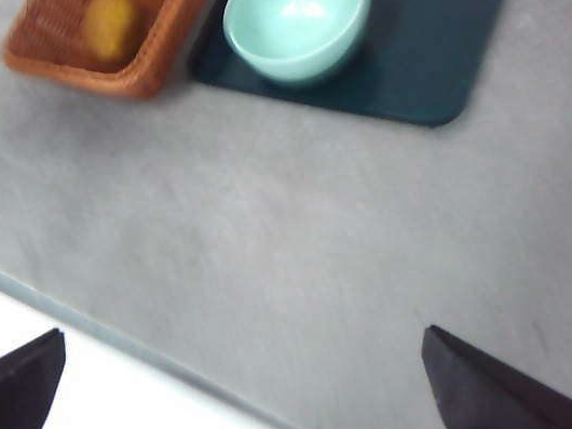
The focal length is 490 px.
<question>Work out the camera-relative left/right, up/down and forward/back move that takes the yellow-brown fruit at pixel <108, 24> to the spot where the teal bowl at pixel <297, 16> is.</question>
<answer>Right: 18.2 cm, up: 0.1 cm, back: 1.5 cm.</answer>
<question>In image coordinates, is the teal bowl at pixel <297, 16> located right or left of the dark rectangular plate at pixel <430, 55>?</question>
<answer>Left.</answer>
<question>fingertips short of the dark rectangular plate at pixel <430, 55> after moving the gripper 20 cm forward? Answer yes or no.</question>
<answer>Yes.</answer>
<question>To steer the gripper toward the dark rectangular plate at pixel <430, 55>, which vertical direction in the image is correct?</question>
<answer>Up.</answer>
